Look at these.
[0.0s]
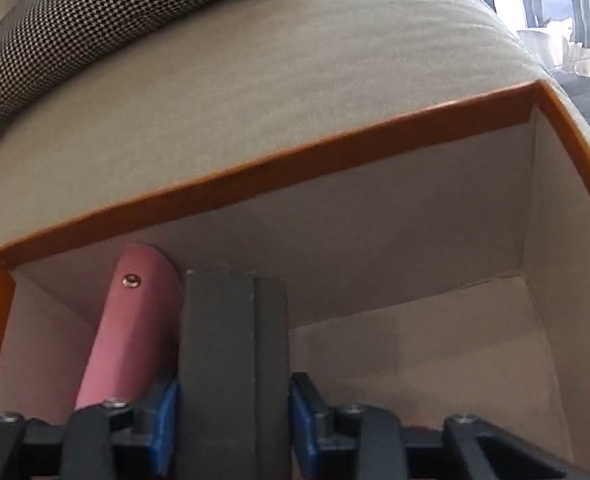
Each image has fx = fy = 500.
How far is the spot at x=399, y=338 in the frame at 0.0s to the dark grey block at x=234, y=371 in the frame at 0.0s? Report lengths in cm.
~12.2 cm
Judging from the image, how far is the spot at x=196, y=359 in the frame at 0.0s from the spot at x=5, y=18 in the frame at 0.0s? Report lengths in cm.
That's roughly 70.9 cm.
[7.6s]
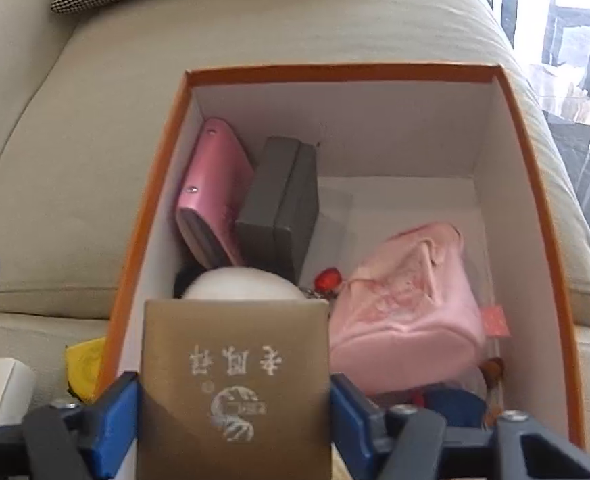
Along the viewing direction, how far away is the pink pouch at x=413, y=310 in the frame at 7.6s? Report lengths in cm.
About 25.2 cm.
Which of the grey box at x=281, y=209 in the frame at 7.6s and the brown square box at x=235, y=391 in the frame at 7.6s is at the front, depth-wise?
The brown square box sits closer.
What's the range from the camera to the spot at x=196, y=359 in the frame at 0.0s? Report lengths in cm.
12.5 cm from the camera.
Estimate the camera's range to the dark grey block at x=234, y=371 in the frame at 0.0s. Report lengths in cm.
Maybe 12.4 cm.
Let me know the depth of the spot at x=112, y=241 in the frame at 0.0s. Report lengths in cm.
The spot at x=112, y=241 in the frame at 0.0s sits about 17.8 cm away.
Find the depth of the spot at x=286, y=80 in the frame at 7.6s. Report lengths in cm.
Maybe 32.7 cm.
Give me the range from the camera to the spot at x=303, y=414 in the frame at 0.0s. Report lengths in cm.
10.7 cm, roughly.
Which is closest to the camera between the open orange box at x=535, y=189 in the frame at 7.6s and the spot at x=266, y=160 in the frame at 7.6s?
The open orange box at x=535, y=189 in the frame at 7.6s is closer.
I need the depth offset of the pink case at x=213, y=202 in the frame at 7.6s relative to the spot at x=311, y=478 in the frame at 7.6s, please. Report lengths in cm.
19.8 cm behind.
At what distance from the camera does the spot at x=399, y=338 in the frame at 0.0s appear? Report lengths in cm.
Around 22.8 cm.
